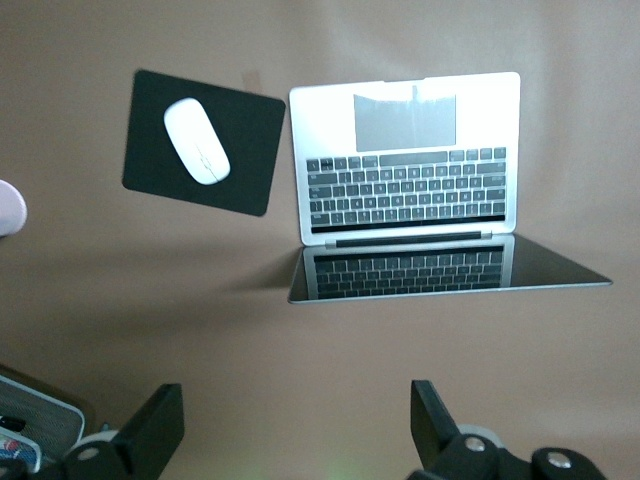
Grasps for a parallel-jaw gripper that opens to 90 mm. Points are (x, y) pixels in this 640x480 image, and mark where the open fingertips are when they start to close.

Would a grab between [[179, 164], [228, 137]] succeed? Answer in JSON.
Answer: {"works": true}

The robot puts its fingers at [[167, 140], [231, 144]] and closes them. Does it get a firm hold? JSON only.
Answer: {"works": true}

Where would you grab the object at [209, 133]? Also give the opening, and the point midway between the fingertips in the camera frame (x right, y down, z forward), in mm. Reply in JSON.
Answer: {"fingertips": [[174, 153], [224, 130]], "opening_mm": 77, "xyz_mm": [-168, -139, 524]}

